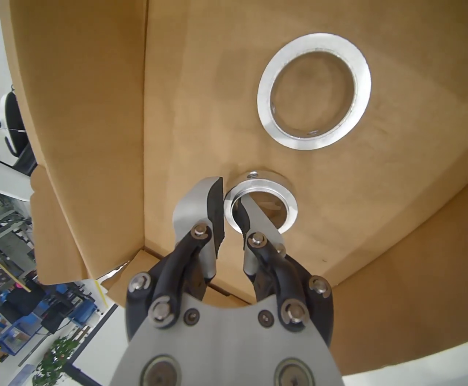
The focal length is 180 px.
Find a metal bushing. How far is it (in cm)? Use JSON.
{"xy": [333, 44], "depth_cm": 6.6}
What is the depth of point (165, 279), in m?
0.069
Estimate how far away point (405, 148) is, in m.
0.084
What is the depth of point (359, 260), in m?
0.126
